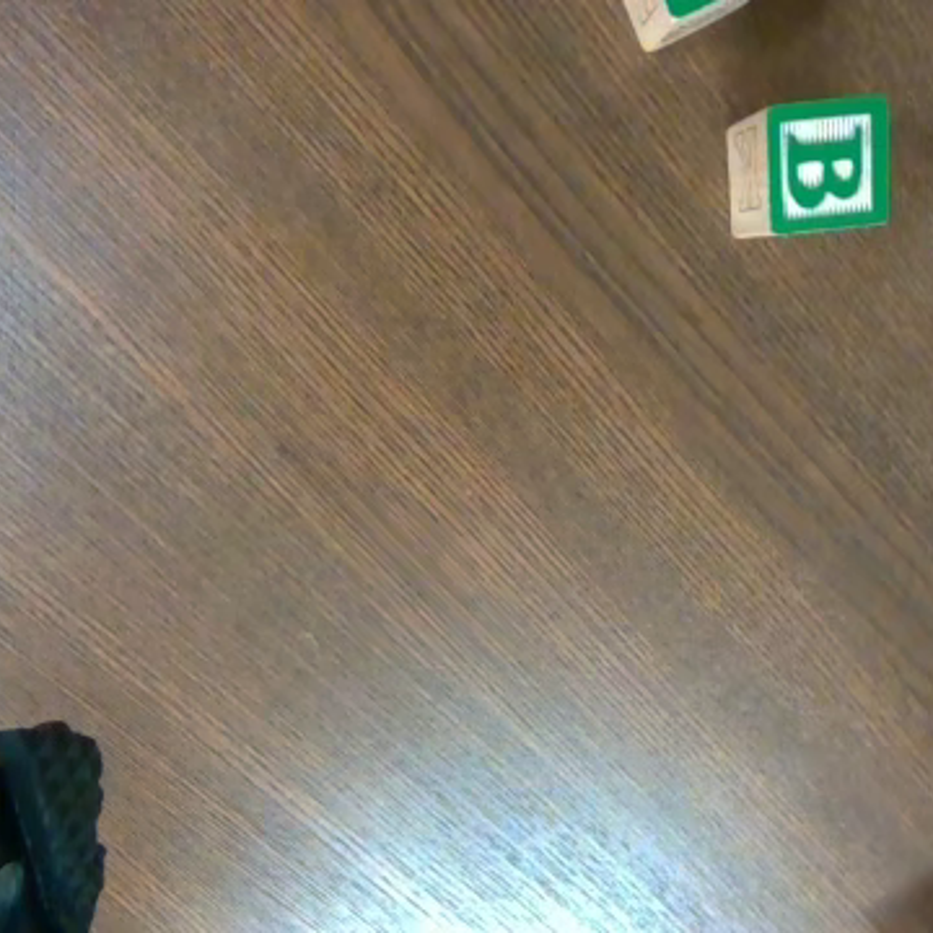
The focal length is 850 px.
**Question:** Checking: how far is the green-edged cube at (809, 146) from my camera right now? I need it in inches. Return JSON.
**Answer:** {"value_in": 7.9}

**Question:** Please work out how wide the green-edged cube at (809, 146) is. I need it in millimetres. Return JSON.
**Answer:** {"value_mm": 37}

